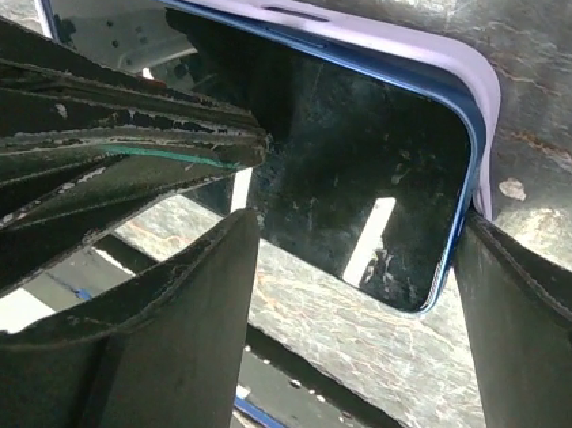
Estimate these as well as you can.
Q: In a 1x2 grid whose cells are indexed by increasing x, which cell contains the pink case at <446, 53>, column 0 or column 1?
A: Column 1.
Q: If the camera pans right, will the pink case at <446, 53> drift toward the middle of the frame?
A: Yes.
